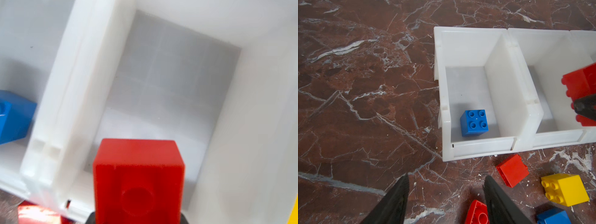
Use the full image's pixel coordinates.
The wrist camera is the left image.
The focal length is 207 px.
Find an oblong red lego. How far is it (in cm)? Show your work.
Position in the image: (138, 182)
Endpoints: (95, 212), (180, 212)
Size in pixels = 180 - 95 = 85 px
Physical size: about 3.1 cm
Depth = focal length * physical size / size in pixels = 207 * 3.1 / 85 = 7.5 cm
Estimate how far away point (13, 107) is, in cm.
15.6
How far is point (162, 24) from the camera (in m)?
0.18
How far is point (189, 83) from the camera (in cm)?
18.4
